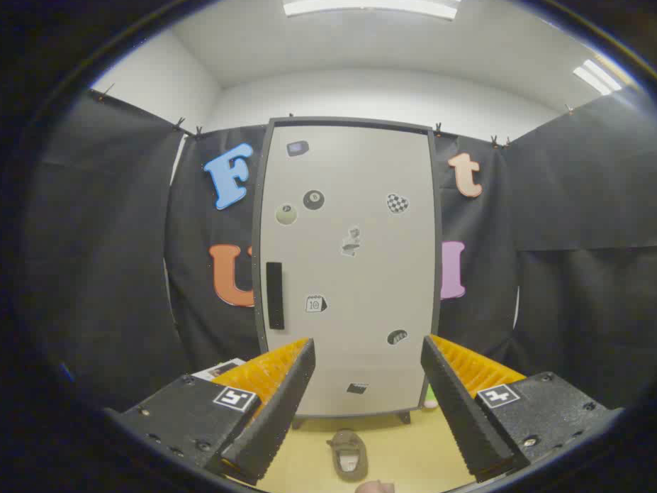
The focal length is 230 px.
The distance from the camera to the spot at pixel 250,340 exceeds that to the dark handle located at 274,295 by 58.3 cm.
The z-distance from the camera to the spot at pixel 410,336 is 43.7 cm.
From the shoe cabinet door located at 348,267 to the dark handle located at 274,295 it is 15.5 cm.
In this image, the depth of the shoe cabinet door located at 348,267 is roughly 44.3 cm.
For the spot at pixel 382,114 versus the spot at pixel 476,177, the deeper object is the spot at pixel 382,114.
Depth-wise, of the spot at pixel 453,340 and the spot at pixel 264,309, the nearer is the spot at pixel 264,309.
In camera coordinates, the spot at pixel 473,127 has a depth of 110.5 cm.
